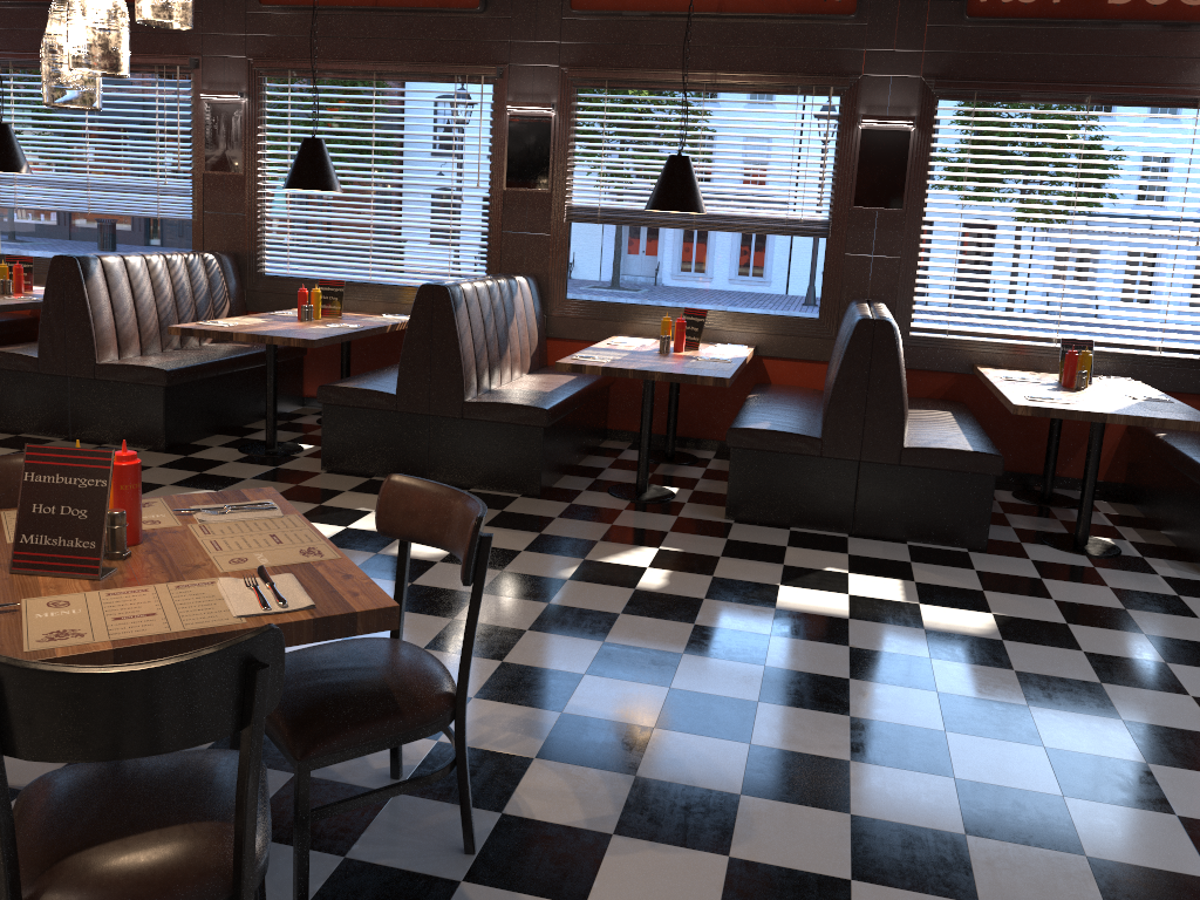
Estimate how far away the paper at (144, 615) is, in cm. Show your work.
Edge pixels: (22, 626), (226, 600)
Real size: about 38.8 cm
Size in pixels = sqrt((226 - 22)^2 + (626 - 600)^2) = 206 px
Focal length: about 1040 px
Distance from the camera = focal length * real size / size in pixels = 1040 * 38.8 / 206 = 195.9 cm
